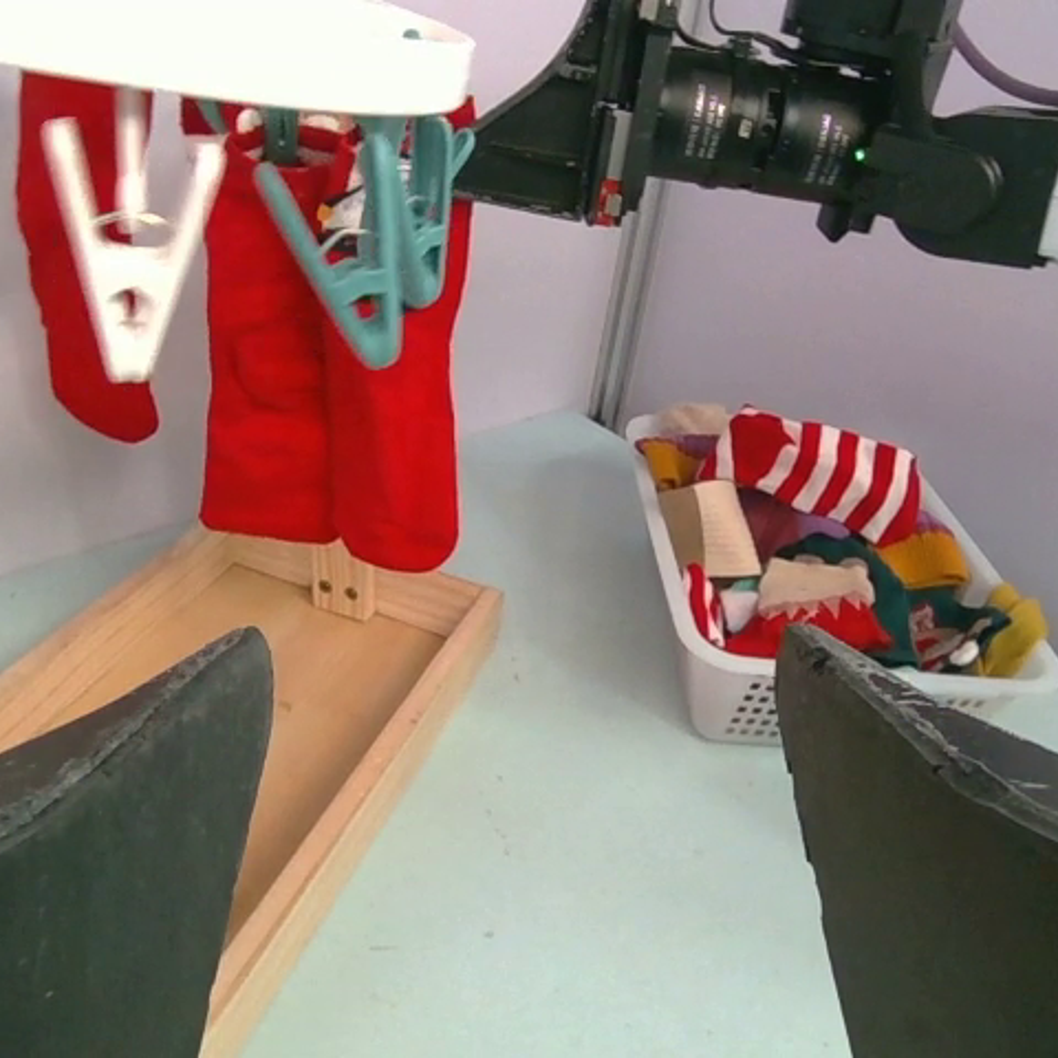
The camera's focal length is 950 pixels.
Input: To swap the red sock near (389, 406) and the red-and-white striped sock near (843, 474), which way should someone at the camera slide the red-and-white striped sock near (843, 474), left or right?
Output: left
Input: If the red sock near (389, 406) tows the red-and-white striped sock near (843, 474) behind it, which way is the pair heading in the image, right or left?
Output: left
